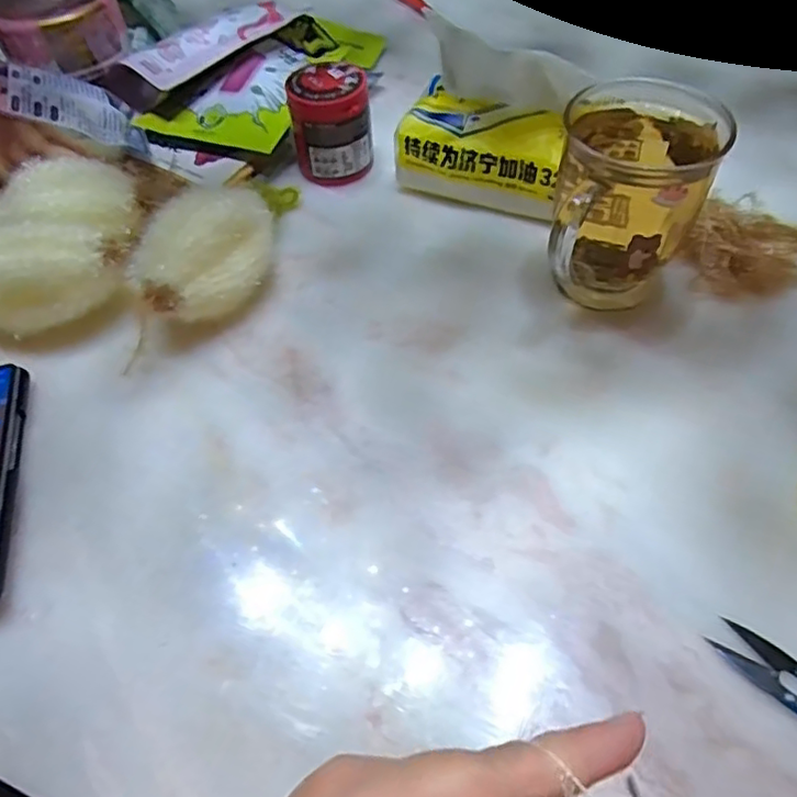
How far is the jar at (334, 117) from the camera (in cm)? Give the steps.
Opposite edges: (324, 63), (338, 185)
Physical size ~ 10.0 cm
Apparent size = sqrt((338 - 324)**2 + (185 - 63)**2) = 123 px
Focal length ~ 640 px
Depth = focal length * physical size / apparent size = 640 * 10.0 / 123 = 52.0 cm
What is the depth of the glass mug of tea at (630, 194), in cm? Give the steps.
Opposite edges: (633, 78), (633, 307)
Physical size ~ 14.9 cm
Apparent size = 307 - 78 = 229 px
Depth = focal length * physical size / apparent size = 640 * 14.9 / 229 = 41.6 cm
